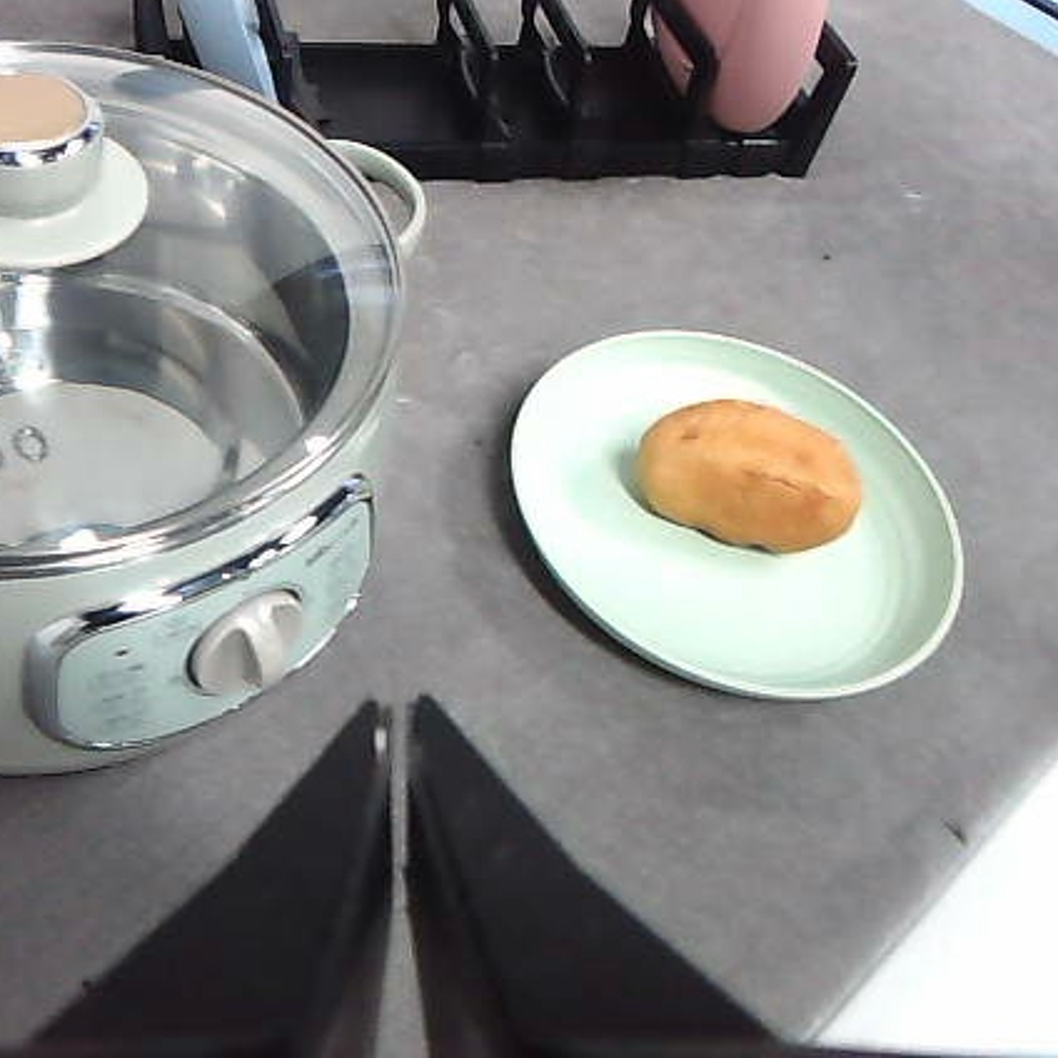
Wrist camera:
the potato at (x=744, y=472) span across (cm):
6
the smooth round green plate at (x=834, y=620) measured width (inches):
8
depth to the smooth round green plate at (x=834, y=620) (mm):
494
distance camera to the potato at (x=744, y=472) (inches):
19
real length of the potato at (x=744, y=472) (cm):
9
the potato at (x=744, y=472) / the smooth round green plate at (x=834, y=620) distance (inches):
3
